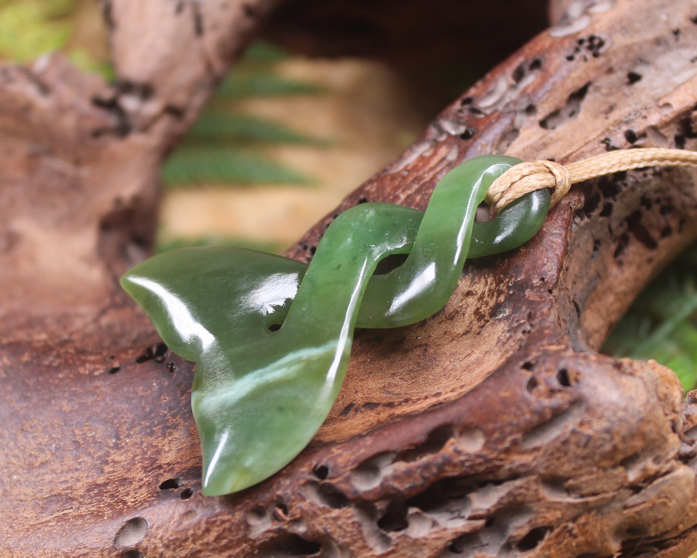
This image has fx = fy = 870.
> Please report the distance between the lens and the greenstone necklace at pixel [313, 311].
10.3cm
